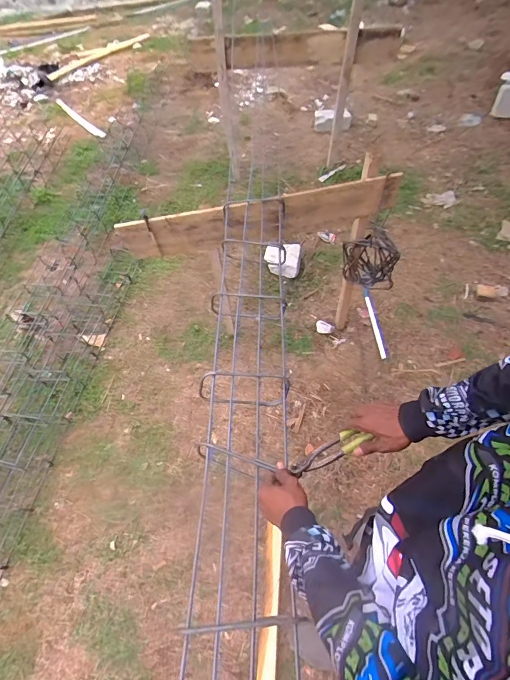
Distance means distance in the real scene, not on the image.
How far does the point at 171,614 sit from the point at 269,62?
8.961ft

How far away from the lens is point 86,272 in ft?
7.055

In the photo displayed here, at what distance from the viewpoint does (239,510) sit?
136.4 cm

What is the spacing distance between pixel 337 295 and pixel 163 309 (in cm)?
96.6

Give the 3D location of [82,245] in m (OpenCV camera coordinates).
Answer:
(-1.062, -0.584, 2.259)

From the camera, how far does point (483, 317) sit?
175.4cm

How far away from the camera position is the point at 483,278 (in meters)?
1.910

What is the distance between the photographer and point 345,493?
1.379 meters

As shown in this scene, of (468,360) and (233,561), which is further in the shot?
(468,360)

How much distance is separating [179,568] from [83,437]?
70.5 cm

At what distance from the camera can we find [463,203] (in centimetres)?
229.4

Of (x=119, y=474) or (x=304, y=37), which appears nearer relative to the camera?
(x=119, y=474)

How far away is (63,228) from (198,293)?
1.120 m

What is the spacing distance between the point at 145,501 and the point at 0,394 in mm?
856

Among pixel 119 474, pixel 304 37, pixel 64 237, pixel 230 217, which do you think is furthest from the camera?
pixel 64 237

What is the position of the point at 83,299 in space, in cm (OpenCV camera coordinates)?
(-96.1, -22.6, 205.0)

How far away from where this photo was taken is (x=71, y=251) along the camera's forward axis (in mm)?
2240

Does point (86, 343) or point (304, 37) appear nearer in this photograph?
point (86, 343)

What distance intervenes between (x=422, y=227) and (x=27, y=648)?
104.00 inches

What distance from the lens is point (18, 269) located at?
230.9 cm

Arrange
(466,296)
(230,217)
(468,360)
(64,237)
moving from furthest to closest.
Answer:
1. (64,237)
2. (466,296)
3. (468,360)
4. (230,217)

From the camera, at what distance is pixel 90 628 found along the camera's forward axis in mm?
1202

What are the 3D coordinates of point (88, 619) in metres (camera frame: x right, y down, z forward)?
(-0.567, 0.949, 1.222)
